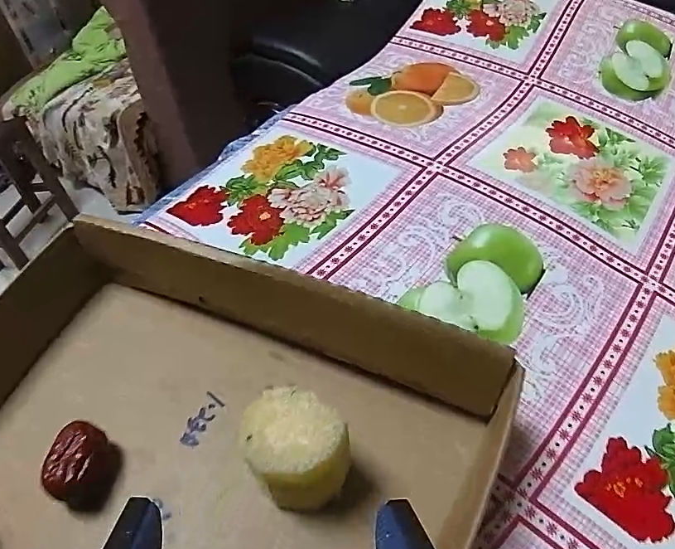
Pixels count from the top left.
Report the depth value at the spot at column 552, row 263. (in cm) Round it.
Estimated at 22 centimeters.
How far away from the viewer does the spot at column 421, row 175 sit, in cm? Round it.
27 centimeters from the camera.
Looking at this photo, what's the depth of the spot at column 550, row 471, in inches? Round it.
Maybe 6 inches.
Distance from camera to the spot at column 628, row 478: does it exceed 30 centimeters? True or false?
false
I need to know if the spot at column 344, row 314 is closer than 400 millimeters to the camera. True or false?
true
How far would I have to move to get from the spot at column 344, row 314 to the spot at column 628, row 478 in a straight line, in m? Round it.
They're about 0.12 meters apart.
